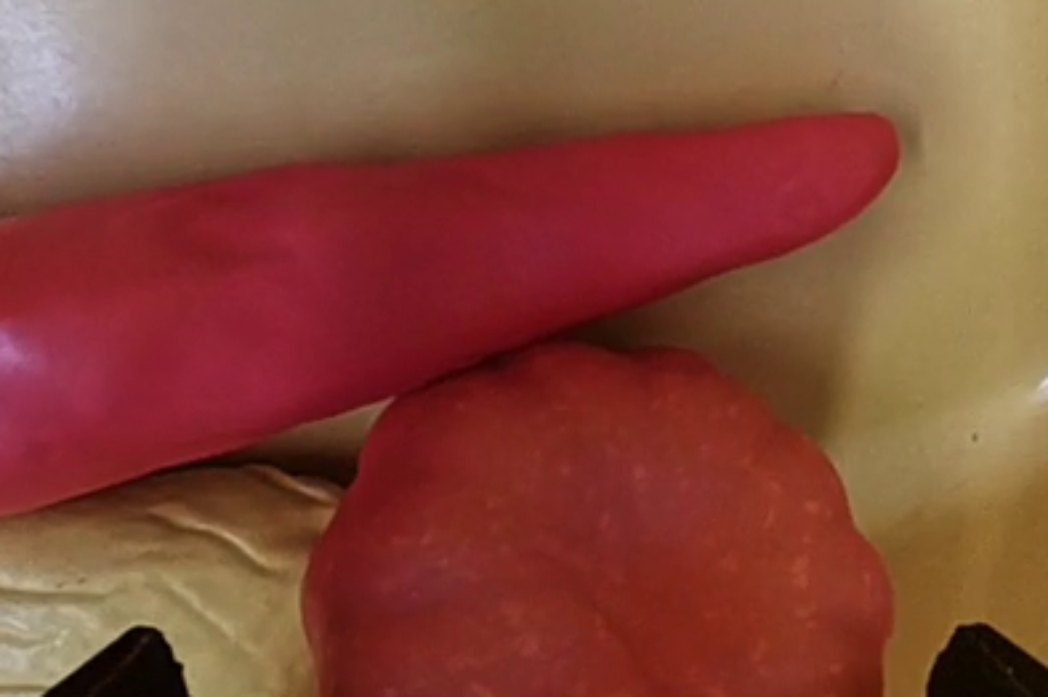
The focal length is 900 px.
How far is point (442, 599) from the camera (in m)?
0.094
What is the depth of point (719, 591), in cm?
9.8
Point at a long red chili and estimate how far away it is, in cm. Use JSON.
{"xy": [320, 291], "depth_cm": 10.3}
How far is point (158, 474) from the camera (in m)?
0.133
